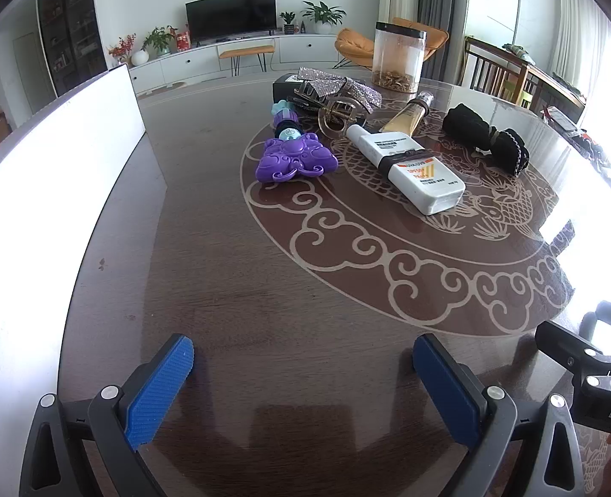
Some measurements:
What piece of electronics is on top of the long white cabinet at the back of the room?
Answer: A black flat-screen TV is on top of the white cabinet.
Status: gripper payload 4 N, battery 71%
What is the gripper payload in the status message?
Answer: 4 N
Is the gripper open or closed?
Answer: The gripper is open, with its two blue-padded fingers apart.
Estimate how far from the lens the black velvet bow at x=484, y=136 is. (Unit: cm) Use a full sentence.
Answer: Relative to the camera, the black velvet bow at x=484, y=136 sits at a depth of 21.9cm.
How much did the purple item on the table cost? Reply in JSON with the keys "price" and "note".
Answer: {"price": null, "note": "The photo can't show what it cost."}
